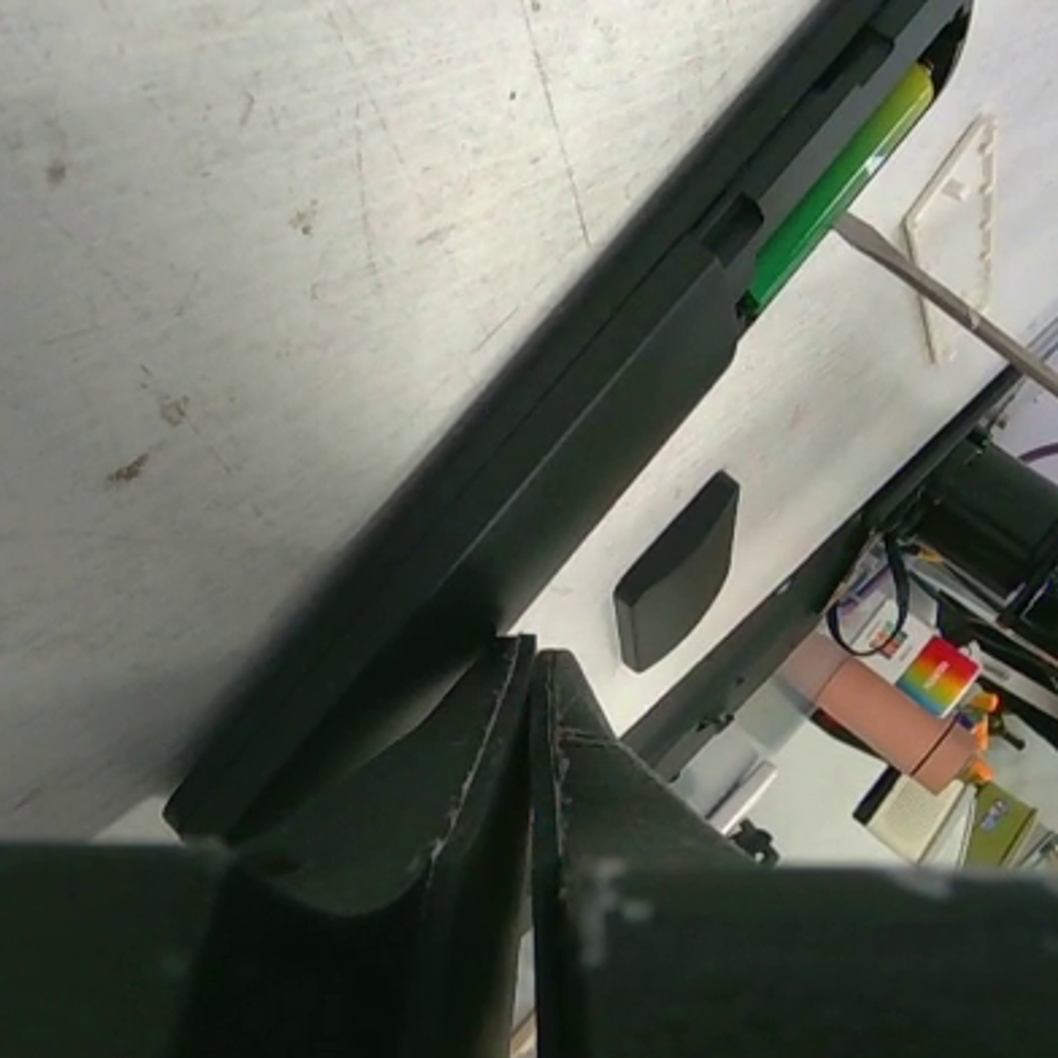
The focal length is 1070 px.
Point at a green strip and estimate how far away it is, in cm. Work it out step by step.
Location: (892, 120)
Edges: (750, 295), (931, 73)
Size in the image = √((931 - 750)² + (295 - 73)²) = 286 px
Real size ≈ 3.7 cm
Distance from the camera = focal length · real size / size in the image = 1070 · 3.7 / 286 = 13.8 cm
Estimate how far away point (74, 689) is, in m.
0.102
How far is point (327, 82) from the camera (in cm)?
8.0
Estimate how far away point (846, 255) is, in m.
0.210
